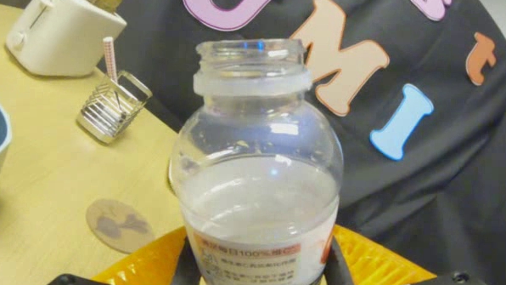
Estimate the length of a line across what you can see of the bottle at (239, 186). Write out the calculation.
Physical span ~ 6.0 cm
Edge pixels: (173, 186), (340, 186)
Span in the image = 340 - 173 = 167 px
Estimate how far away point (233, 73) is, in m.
0.088
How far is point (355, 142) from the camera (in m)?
0.862
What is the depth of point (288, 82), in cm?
8.9
